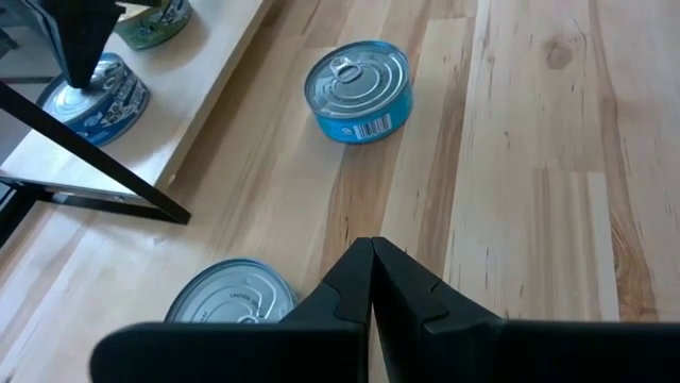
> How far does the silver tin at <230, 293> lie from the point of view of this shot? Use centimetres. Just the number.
20.5
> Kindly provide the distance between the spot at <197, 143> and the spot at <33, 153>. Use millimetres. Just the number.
148
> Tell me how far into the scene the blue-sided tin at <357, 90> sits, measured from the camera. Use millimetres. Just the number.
262
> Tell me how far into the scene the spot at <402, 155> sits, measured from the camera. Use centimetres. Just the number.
25.9
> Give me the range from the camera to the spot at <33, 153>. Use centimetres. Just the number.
31.5
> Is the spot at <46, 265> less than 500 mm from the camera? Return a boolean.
True
